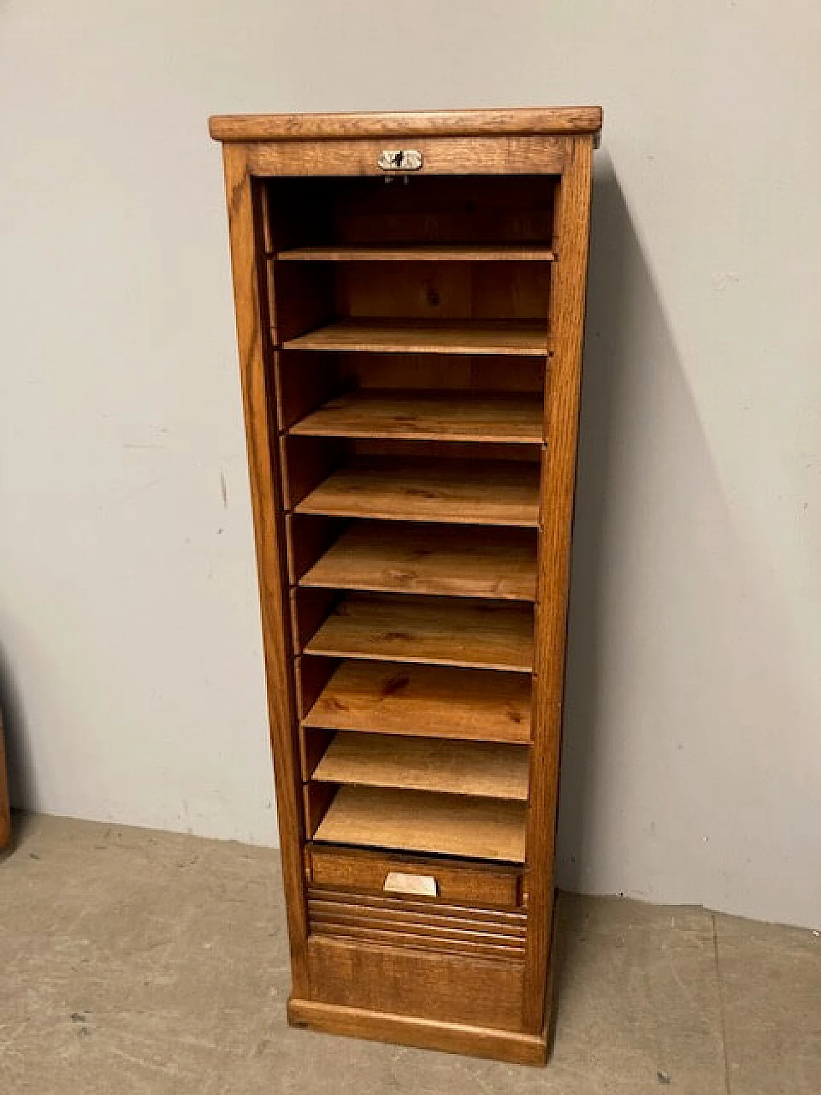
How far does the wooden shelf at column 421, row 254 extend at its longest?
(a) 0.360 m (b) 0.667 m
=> a
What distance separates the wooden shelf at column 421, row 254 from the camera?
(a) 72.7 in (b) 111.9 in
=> a
